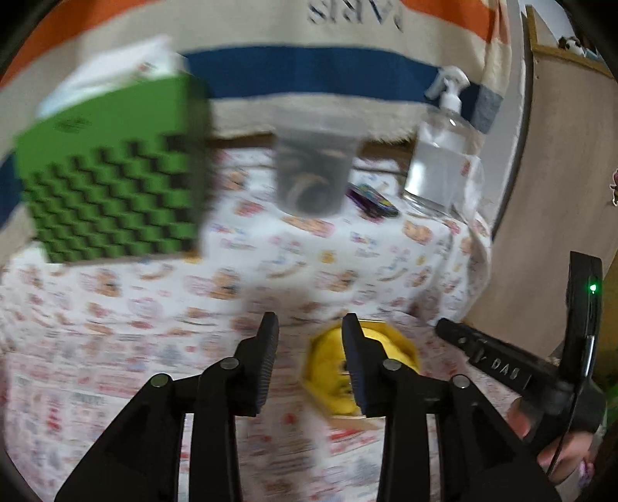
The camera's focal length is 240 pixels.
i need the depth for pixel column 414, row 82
~21.7 centimetres.
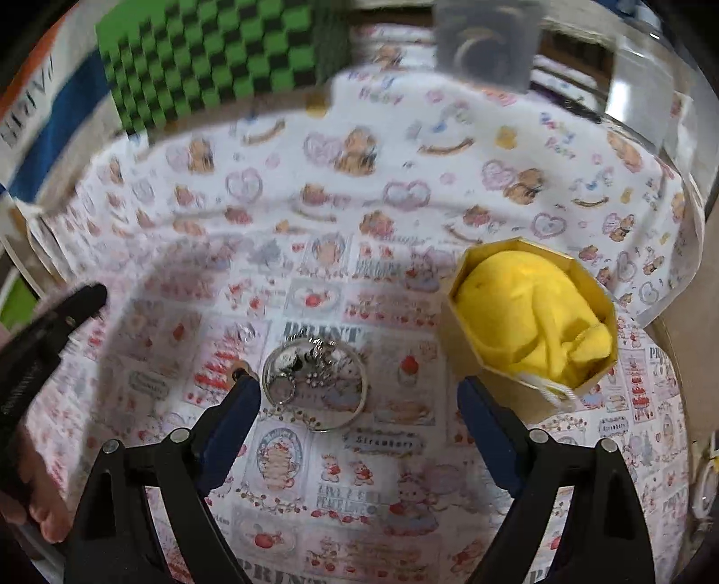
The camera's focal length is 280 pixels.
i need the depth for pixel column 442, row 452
~13.4 centimetres.
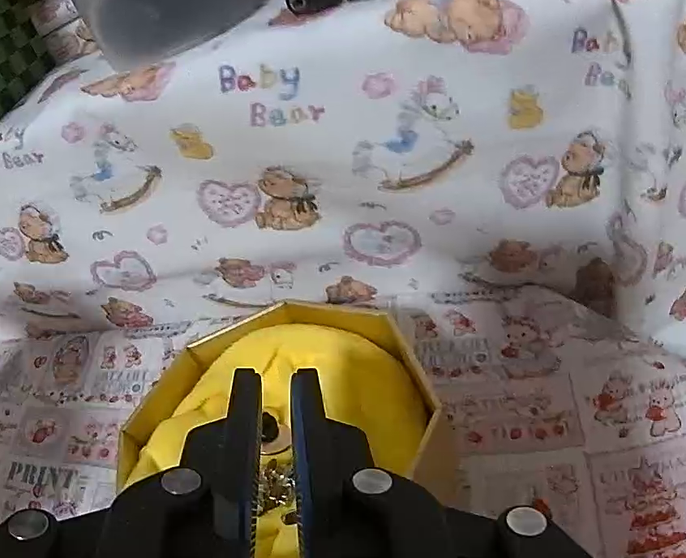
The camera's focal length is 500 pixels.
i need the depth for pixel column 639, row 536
~14.6 centimetres.
